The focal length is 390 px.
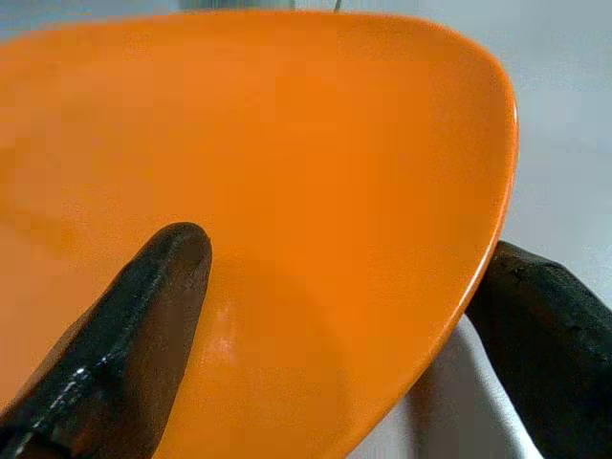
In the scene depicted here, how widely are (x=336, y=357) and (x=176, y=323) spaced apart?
0.109ft

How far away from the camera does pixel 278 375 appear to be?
8.4 cm

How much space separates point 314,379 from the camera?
3.11 inches

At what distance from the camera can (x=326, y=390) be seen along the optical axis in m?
0.076

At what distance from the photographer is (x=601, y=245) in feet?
0.389

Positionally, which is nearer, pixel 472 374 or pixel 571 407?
pixel 571 407

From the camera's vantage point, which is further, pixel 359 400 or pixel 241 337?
pixel 241 337

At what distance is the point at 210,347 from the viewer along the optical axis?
0.093m

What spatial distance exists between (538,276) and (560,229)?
0.222ft

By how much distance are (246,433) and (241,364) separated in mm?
16

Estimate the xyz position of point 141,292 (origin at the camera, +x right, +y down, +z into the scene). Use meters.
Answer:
(-0.029, 0.011, 0.067)

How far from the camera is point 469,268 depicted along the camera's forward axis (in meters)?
0.077

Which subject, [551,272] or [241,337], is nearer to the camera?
[551,272]

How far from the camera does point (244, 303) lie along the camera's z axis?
0.325ft

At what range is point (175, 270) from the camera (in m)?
0.076

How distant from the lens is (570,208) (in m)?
0.132

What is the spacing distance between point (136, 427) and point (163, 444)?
0.053 ft

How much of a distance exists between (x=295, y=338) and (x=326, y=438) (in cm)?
2.5

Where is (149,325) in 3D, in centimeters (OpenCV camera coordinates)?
(-2.6, 1.7, 6.4)

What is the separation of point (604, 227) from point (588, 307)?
0.080 m

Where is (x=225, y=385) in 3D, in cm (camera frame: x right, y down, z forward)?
(-1.8, 3.6, 8.6)
